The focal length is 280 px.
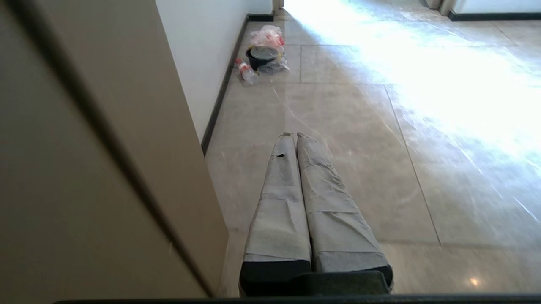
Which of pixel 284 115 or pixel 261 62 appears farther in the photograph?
pixel 261 62

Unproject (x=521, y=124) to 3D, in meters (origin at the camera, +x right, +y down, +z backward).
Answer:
(1.016, -0.135, -1.108)

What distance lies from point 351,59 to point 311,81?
1.039 ft

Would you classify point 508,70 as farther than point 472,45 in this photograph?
No

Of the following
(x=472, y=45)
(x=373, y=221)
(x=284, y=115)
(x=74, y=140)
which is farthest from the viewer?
(x=472, y=45)

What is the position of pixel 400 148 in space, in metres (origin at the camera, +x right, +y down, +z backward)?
(0.488, -0.032, -1.034)

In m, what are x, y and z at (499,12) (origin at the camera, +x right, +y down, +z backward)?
(1.471, -0.931, -1.759)

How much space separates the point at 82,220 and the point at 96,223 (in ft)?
0.068

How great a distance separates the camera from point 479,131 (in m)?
1.085

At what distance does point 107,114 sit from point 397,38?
71.60 inches

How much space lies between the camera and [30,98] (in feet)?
0.576

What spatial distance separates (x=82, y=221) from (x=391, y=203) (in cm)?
85.1

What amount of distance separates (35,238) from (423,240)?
34.21 inches

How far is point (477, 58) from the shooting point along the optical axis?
4.837 ft

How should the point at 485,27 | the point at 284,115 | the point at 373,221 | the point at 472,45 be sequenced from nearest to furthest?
the point at 373,221
the point at 284,115
the point at 472,45
the point at 485,27

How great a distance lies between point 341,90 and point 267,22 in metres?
0.923

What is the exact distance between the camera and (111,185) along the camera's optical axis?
25.6cm

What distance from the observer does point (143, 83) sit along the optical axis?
304 mm

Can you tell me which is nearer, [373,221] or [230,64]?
[373,221]

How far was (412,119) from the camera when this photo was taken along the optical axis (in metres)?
1.146

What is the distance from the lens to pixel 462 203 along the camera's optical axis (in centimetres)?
86.5

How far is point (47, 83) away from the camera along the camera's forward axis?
188 mm

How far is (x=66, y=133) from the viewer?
0.202 metres
